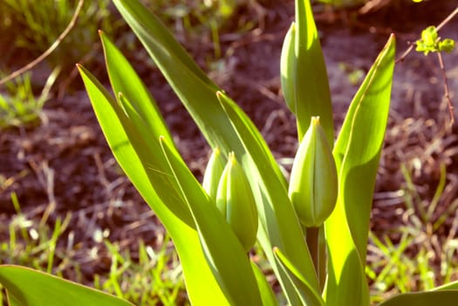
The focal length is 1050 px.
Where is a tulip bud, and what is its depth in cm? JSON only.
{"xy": [313, 177], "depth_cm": 45.2}
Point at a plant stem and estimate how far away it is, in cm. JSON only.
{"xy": [313, 246], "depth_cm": 49.2}
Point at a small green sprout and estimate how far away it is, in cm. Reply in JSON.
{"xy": [434, 42], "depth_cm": 48.9}
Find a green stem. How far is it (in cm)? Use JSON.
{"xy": [317, 251], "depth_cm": 49.7}
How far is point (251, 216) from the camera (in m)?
0.448
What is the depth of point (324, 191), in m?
0.453
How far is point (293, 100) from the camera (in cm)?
50.9
